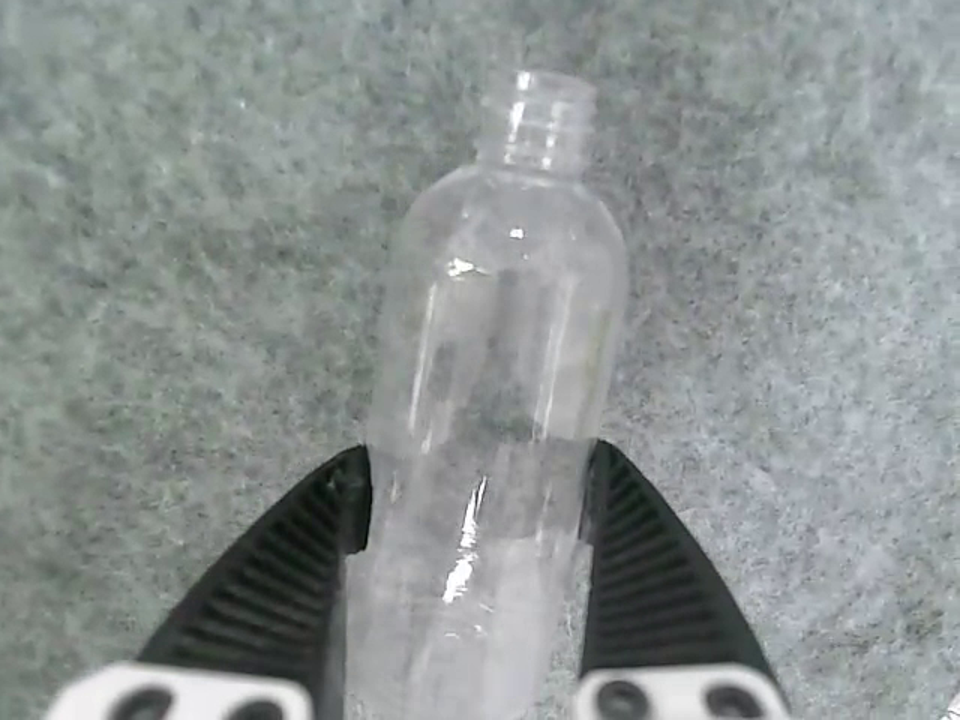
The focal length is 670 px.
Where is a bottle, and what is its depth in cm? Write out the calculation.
Pixel: (504, 296)
Opposite edges: (375, 384), (601, 414)
Size in the image = √((601 - 375)² + (414 - 384)²) = 228 px
Real size ≈ 4.8 cm
Distance from the camera = focal length × real size / size in the image = 670 × 4.8 / 228 = 14.1 cm
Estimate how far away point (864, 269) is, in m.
0.158
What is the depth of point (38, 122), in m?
0.118
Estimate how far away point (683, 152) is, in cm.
14.3
